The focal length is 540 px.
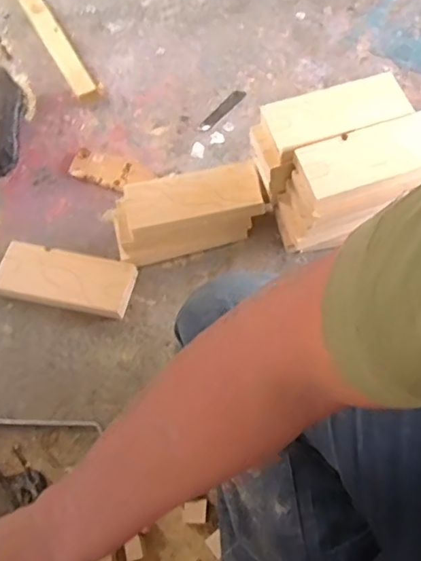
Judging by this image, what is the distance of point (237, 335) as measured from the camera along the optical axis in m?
0.31

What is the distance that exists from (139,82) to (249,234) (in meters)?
0.34

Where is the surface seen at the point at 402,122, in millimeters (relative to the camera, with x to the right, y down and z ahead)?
(235, -190, 643)

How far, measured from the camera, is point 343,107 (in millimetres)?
671

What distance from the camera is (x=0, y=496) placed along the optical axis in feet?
2.01

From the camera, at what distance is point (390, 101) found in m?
0.67

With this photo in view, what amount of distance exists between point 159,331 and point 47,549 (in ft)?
1.20

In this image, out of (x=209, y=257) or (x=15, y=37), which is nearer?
(x=209, y=257)

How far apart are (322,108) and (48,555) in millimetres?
563

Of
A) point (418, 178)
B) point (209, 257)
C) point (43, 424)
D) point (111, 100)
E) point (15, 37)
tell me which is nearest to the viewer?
point (418, 178)

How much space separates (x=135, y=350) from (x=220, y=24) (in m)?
0.59

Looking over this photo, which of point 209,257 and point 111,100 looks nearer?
point 209,257

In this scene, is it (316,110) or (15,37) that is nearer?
(316,110)

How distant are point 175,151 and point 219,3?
1.041 feet

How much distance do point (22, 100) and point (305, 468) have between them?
730mm

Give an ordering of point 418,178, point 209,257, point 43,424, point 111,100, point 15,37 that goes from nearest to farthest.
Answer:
point 418,178, point 43,424, point 209,257, point 111,100, point 15,37

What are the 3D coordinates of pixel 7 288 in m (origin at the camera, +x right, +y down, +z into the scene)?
(-0.265, 0.014, 0.751)

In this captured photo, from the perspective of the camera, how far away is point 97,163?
83.5 centimetres

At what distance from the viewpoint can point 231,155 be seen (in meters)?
0.85

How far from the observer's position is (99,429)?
26.39 inches

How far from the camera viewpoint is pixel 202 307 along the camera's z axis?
0.55 m

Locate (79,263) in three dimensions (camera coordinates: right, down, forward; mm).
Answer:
(-172, -20, 752)

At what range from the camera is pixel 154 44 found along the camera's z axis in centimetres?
93.7
